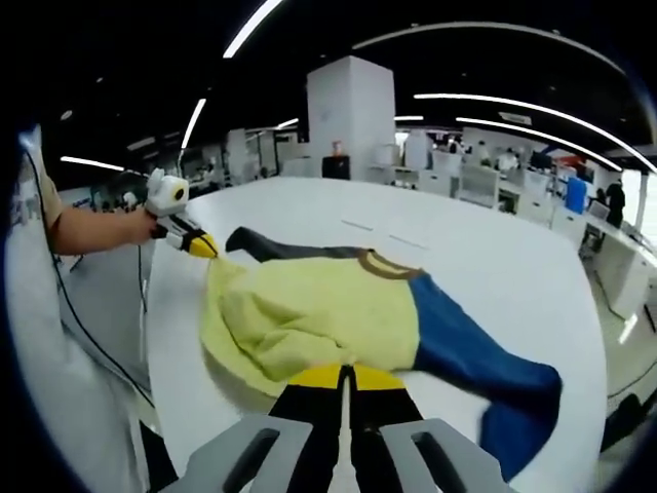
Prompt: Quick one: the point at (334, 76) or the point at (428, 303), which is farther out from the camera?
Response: The point at (334, 76).

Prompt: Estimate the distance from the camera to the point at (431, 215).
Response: About 674 millimeters.

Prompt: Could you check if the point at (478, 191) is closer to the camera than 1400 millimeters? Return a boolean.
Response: False

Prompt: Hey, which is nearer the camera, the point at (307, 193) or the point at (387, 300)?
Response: The point at (387, 300).

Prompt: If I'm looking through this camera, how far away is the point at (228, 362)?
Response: About 198 millimeters.

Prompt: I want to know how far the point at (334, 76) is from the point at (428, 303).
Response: About 3757 millimeters.

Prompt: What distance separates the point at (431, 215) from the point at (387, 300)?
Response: About 500 millimeters.

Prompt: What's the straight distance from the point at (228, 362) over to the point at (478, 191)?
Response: About 2311 millimeters.

